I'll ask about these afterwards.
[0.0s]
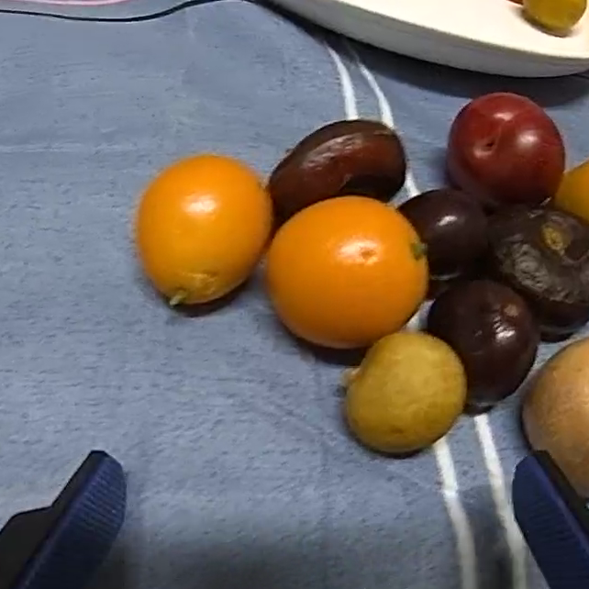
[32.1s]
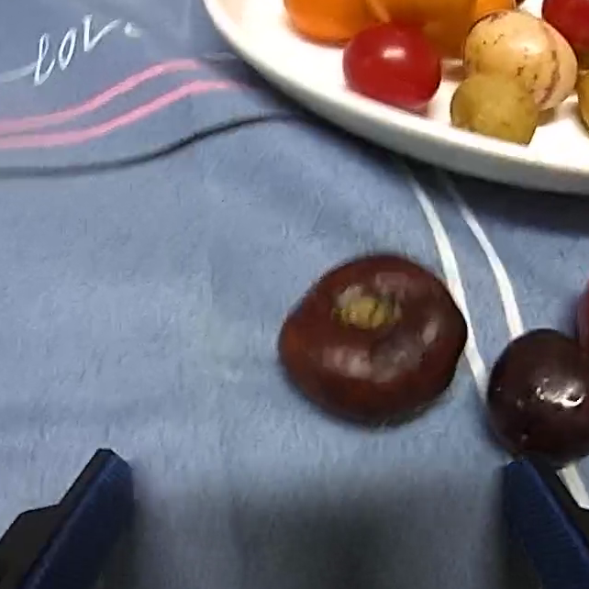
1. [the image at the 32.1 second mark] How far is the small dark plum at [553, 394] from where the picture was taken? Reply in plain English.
The z-distance from the camera to the small dark plum at [553, 394] is 0.111 m.
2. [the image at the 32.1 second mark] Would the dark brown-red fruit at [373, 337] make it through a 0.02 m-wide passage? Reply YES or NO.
NO
